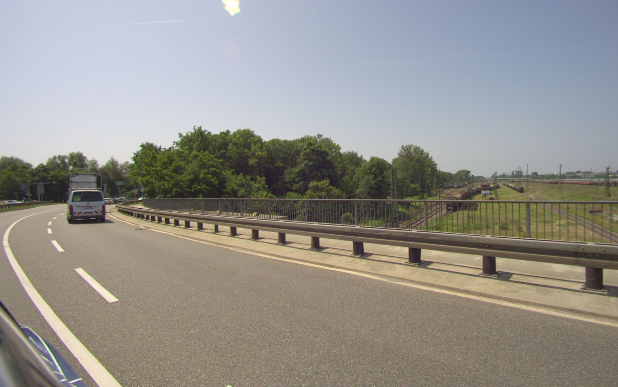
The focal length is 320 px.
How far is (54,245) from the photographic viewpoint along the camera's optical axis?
1029 cm

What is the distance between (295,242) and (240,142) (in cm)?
6986

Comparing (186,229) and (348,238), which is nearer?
(348,238)

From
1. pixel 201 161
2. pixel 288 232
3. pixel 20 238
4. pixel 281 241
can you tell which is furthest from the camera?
pixel 201 161

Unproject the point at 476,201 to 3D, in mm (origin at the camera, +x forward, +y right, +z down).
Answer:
(7904, 4239, 215)

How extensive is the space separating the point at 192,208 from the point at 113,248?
11035mm

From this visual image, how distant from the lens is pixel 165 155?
69099 millimetres

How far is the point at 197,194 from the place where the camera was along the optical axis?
2084 inches

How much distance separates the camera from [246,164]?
261ft

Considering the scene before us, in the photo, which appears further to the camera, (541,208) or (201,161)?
(201,161)

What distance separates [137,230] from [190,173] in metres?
41.3

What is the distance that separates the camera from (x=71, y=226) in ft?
57.8

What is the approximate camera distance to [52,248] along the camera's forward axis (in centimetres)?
954

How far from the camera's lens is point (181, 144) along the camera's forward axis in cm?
7531

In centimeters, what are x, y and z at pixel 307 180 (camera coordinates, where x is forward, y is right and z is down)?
(7756, 78, -290)

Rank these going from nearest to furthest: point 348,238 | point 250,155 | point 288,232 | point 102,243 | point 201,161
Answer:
point 348,238, point 288,232, point 102,243, point 201,161, point 250,155

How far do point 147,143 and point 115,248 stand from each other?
73.5 meters

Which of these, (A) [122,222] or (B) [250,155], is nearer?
(A) [122,222]

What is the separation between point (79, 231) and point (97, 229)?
765 mm

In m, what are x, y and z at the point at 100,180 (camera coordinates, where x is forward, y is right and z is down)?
(31.22, -19.80, -1.10)

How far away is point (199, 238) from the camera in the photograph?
11206mm

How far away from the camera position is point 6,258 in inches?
315

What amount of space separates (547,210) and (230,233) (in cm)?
876
